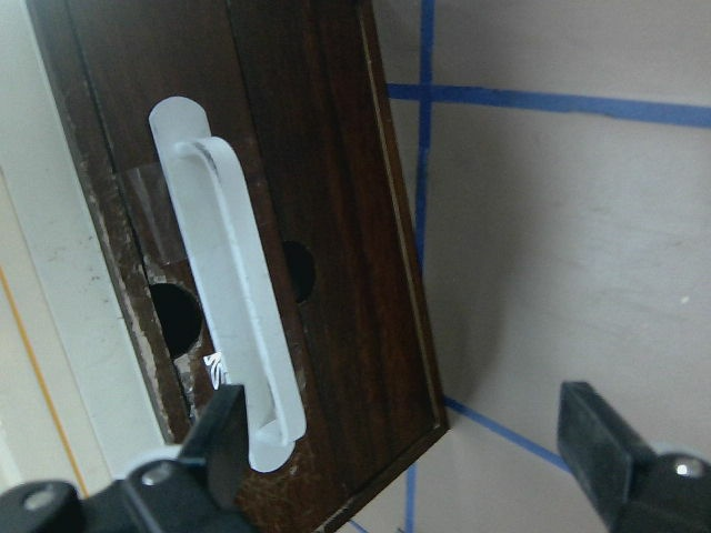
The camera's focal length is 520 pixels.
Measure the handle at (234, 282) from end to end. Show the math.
Real span ≈ 20.4 cm
Edge pixels: (181, 96), (285, 459)
Span in pixels = sqrt((285 - 181)^2 + (459 - 96)^2) = 378 px
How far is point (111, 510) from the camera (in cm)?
9.6
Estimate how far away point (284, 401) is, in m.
0.26
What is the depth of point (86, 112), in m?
0.22
